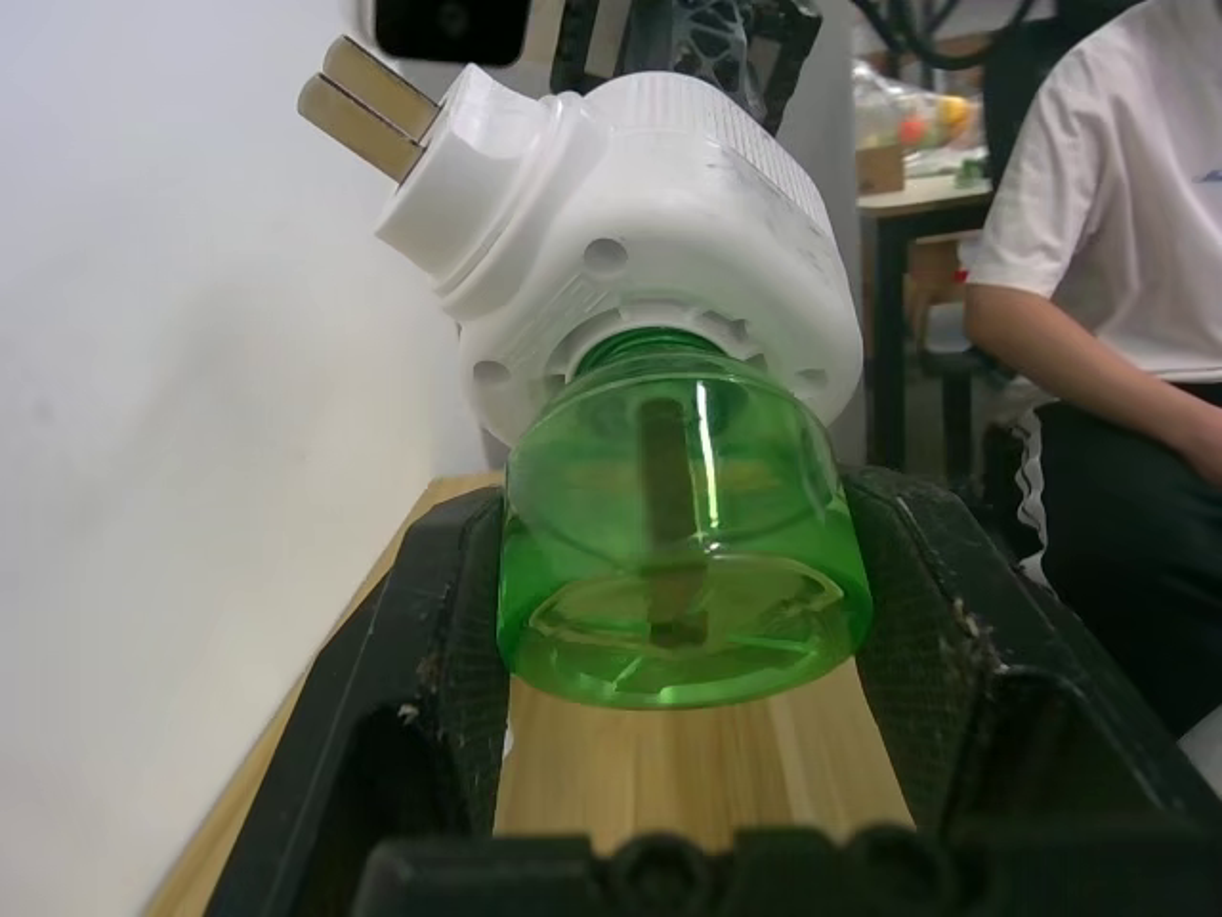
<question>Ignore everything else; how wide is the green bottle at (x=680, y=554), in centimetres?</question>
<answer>The width of the green bottle at (x=680, y=554) is 3.7 cm.</answer>
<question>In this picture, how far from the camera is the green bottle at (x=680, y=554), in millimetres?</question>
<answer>Seen from the camera, the green bottle at (x=680, y=554) lies at a depth of 73 mm.</answer>
